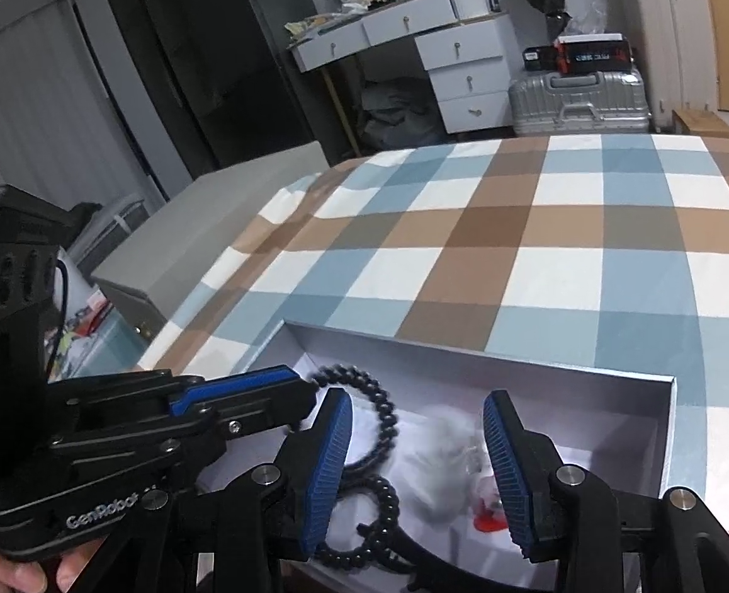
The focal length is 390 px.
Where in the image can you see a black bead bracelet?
(386, 416)

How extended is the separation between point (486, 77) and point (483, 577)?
5.265 ft

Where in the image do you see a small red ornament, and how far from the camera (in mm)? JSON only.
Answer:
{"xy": [490, 520], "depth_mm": 139}

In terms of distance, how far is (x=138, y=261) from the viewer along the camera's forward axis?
0.519 meters

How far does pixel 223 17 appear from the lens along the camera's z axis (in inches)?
60.34

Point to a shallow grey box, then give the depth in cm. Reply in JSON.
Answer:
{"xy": [471, 360], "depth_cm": 14.0}

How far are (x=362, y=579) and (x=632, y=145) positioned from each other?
45.7 cm

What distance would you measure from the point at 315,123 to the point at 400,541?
6.615 feet

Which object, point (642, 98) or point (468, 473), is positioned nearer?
point (468, 473)

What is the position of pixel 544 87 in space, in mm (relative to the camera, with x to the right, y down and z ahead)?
(562, -687, 1028)

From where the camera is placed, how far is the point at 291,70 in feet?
5.546

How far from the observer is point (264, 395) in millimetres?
148

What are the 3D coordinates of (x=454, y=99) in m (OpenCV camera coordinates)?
(0.354, -0.831, 1.450)

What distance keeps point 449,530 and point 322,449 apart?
3.88 inches

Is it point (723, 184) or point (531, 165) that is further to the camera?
point (531, 165)

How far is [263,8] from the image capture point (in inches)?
58.45

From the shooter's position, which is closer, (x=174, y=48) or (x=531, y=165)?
(x=531, y=165)

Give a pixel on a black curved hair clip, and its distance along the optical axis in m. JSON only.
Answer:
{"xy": [471, 587], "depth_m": 0.118}

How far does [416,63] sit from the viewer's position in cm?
175.6

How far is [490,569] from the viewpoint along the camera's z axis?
0.125 m

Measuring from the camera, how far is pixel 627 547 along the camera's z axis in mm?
54
